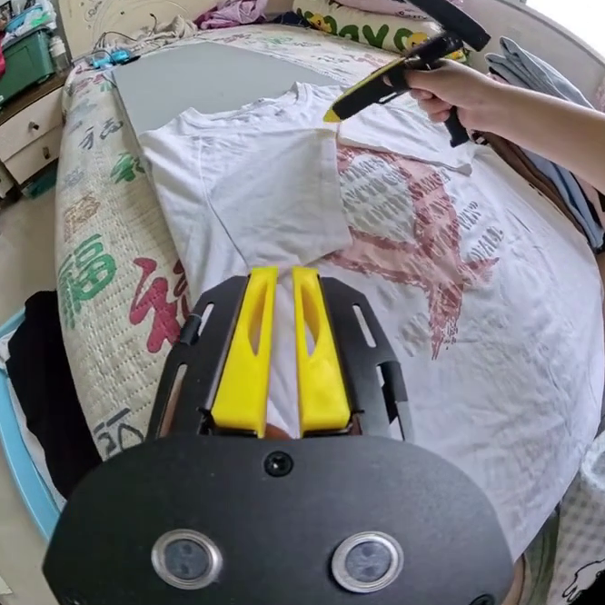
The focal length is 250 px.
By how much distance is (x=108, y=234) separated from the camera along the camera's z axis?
23.7 centimetres

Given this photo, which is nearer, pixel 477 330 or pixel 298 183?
pixel 477 330

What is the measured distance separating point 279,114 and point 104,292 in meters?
0.367

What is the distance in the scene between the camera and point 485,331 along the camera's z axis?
0.204 meters

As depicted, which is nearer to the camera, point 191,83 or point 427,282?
point 427,282

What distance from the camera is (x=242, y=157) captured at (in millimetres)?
281

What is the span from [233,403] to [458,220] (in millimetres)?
302

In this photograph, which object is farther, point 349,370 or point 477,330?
point 477,330

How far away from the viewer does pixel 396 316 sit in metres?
0.203

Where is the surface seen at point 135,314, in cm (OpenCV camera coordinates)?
(-14.8, 1.5, 19.9)

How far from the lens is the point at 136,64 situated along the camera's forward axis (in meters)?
0.551

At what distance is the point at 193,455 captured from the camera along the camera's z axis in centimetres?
5.0

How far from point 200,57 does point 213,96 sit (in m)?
0.445

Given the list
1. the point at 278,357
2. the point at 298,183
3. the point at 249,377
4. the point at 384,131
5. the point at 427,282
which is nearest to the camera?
the point at 249,377

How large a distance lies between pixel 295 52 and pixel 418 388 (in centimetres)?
99.7

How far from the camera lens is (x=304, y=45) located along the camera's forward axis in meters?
0.654

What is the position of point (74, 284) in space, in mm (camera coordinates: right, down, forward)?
(-249, -10, 211)

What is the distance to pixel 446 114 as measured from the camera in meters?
0.204

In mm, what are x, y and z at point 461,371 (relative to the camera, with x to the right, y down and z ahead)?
(131, 61, 188)

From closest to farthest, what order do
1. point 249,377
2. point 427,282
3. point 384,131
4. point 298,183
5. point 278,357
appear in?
point 249,377 < point 278,357 < point 427,282 < point 298,183 < point 384,131

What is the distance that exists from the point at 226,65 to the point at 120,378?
768mm

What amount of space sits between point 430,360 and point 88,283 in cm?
33.0

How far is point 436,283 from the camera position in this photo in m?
0.219
